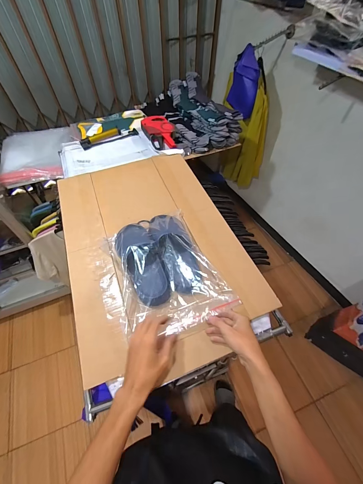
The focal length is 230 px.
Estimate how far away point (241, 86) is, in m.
1.343
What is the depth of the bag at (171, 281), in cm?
62.5
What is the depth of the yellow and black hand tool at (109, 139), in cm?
103.6
